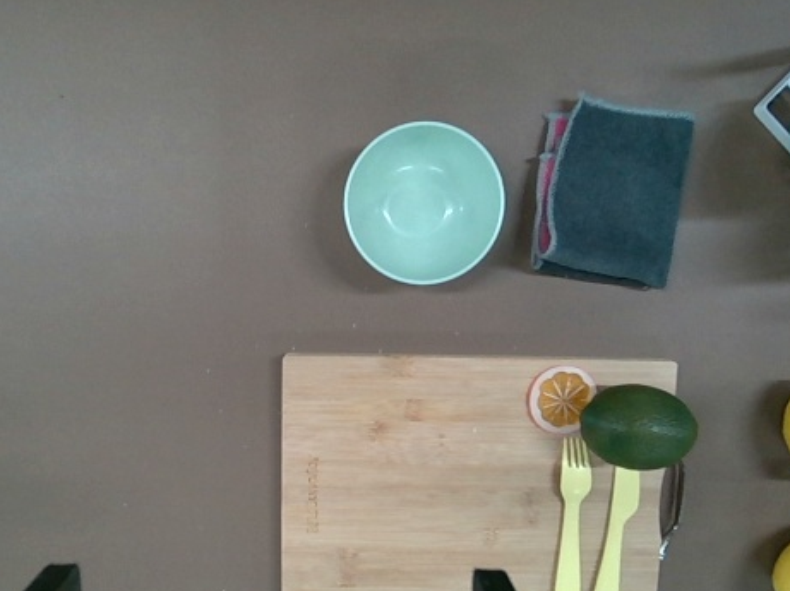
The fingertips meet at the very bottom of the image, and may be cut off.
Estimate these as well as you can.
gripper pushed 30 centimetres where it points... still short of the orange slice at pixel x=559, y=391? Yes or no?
yes
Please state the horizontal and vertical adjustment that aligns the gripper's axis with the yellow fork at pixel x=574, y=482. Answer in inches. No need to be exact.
9 inches right and 4 inches down
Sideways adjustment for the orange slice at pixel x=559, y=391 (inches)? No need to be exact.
8 inches right
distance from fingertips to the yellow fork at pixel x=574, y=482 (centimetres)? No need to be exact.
45 centimetres
